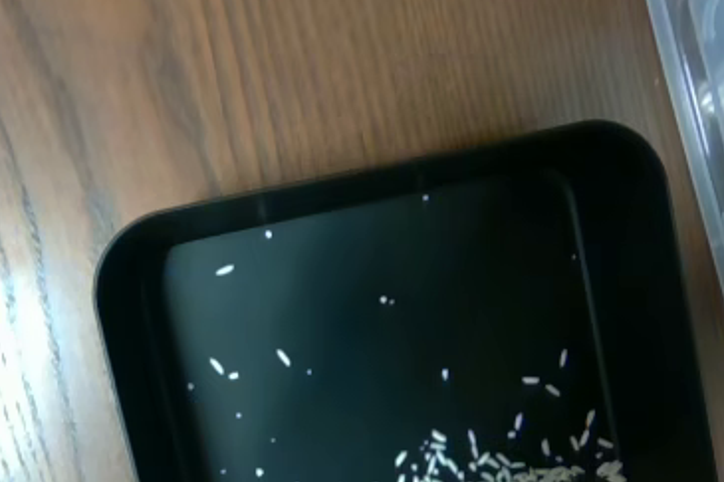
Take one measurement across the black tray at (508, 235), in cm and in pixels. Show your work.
Real span ≈ 19.1 cm
Edge pixels: (126, 431), (690, 326)
Apparent span = √((690 - 126)² + (431 - 326)²) = 574 px
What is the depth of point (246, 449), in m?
0.237
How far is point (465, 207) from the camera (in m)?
0.240
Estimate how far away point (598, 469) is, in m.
0.251
